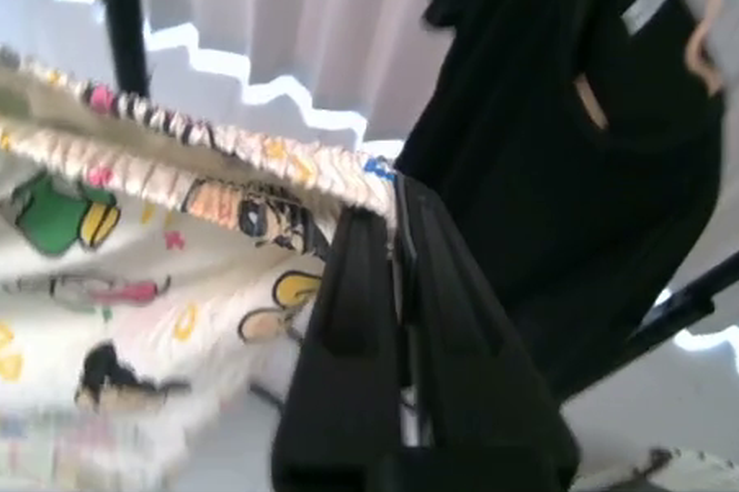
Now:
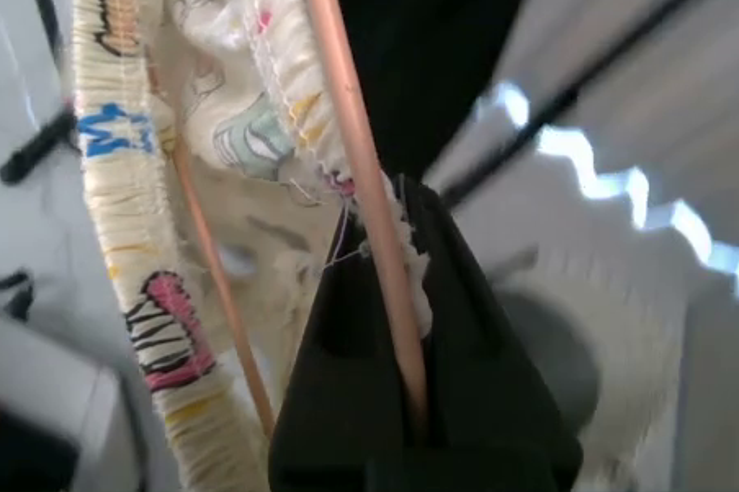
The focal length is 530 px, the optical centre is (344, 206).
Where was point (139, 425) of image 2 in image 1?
out of view
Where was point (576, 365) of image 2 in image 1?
out of view
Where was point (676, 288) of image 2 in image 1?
out of view
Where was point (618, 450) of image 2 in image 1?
out of view
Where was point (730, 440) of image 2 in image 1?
out of view
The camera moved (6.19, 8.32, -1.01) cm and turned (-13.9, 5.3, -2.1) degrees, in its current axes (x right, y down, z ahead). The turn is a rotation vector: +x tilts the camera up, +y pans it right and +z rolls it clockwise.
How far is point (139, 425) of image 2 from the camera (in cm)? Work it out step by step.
In image 1: out of view, so can't triangulate
Depth ~ 76.9 cm
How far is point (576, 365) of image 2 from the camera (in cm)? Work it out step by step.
In image 1: out of view, so can't triangulate
Depth ~ 97.6 cm
